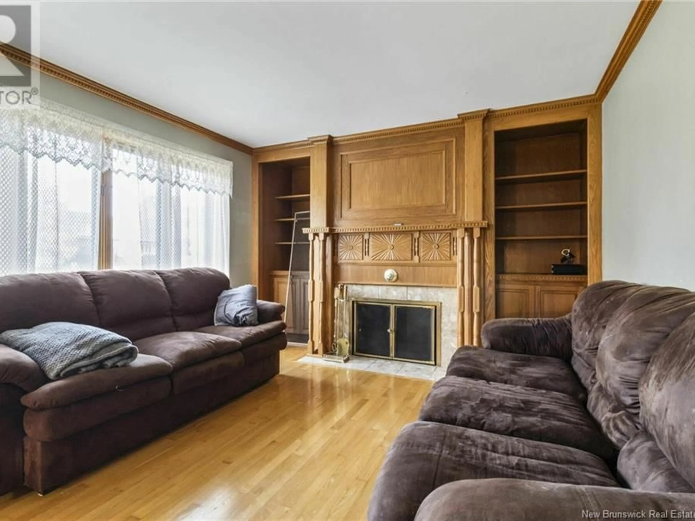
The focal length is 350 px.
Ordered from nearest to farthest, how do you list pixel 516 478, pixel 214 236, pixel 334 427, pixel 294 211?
pixel 516 478, pixel 334 427, pixel 214 236, pixel 294 211

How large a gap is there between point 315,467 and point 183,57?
2675 mm

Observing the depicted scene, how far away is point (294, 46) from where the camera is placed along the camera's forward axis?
7.34 feet

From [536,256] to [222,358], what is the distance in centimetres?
312

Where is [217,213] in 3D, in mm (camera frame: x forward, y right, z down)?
(3937, -1473, -534)

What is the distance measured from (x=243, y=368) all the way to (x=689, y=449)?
8.25 feet

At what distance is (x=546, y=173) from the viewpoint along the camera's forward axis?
329cm

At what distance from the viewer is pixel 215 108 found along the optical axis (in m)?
3.22

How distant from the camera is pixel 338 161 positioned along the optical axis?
405cm

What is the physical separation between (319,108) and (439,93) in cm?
106

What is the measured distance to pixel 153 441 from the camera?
2.06m

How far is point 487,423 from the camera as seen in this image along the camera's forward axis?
4.53 feet

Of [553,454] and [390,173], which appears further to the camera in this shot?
[390,173]

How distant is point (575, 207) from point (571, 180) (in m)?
0.28

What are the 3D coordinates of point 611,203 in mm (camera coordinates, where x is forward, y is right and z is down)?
(2708, 1997, -435)

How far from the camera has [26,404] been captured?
4.99 ft

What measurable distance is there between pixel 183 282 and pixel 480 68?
2902 millimetres

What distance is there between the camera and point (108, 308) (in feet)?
7.95

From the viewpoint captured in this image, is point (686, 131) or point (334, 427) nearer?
point (686, 131)

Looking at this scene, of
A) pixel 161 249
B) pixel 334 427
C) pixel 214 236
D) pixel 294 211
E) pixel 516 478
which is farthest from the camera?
pixel 294 211

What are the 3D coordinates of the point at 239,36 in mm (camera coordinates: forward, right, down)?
(2132, -658, -1365)

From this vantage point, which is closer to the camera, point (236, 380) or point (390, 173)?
point (236, 380)

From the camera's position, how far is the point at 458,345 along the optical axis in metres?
3.46
